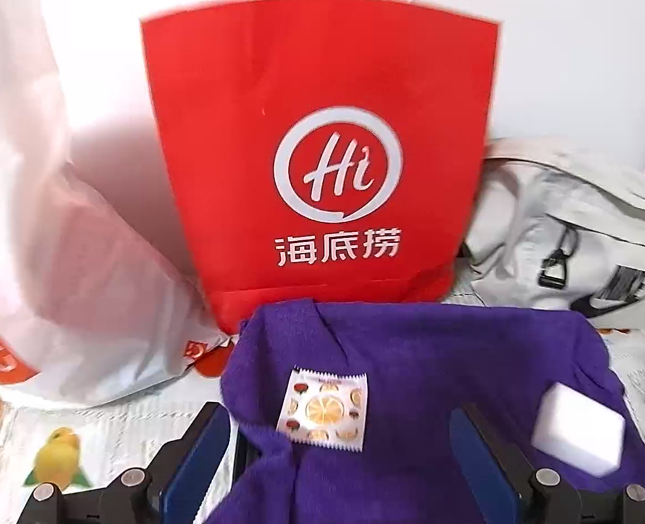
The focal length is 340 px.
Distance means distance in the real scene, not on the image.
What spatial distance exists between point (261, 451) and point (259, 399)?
0.128 ft

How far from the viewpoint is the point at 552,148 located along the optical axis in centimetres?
23.2

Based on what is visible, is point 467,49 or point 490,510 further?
point 467,49

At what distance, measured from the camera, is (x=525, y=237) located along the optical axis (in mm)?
279

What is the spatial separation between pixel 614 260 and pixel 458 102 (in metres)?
0.226

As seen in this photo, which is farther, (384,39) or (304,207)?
(304,207)

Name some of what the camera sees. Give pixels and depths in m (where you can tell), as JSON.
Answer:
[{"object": "purple knitted cloth", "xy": [428, 410], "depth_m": 0.242}, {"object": "small fruit-print sachet", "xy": [326, 410], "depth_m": 0.240}, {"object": "white plastic bag", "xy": [11, 209]}, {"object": "red paper bag", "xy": [323, 164], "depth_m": 0.218}, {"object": "white sponge block", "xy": [576, 432], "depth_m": 0.181}]

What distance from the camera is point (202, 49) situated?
0.524 ft

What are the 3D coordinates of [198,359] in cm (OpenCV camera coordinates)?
(-11.2, 8.3, 28.2)

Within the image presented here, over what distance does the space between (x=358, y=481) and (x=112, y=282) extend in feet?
0.715

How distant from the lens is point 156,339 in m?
0.245

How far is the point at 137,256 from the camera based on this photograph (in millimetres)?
229

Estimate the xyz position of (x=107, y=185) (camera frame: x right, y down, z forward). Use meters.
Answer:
(-0.215, -0.085, 0.292)

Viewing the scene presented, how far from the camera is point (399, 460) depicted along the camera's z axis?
20.9 centimetres

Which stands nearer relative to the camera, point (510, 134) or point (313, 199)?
point (313, 199)

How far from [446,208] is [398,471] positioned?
201 millimetres

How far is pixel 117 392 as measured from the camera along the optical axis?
224mm

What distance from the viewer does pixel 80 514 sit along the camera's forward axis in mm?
49
